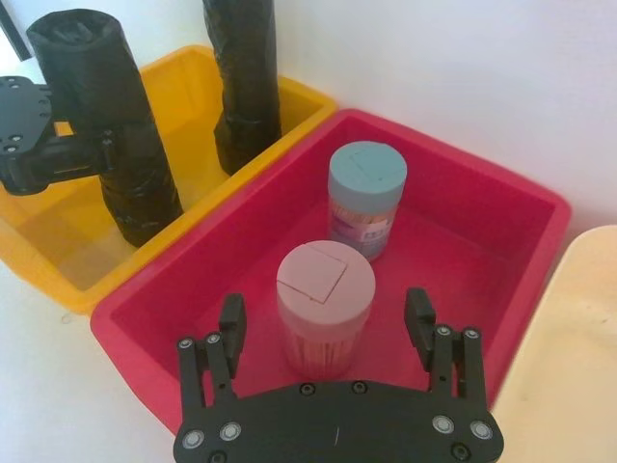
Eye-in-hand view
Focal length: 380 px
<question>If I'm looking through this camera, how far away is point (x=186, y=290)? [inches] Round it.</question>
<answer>Maybe 9 inches.</answer>
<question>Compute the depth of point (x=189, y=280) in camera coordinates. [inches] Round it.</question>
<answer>It's 9 inches away.</answer>
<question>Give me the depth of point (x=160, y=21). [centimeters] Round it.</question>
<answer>I'd say 41 centimeters.</answer>
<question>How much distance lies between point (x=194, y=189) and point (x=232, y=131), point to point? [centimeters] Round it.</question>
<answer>The distance is about 7 centimeters.</answer>
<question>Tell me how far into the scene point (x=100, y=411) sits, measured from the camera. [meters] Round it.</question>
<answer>It's roughly 0.23 meters from the lens.</answer>
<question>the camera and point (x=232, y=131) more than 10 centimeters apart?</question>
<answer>Yes.</answer>
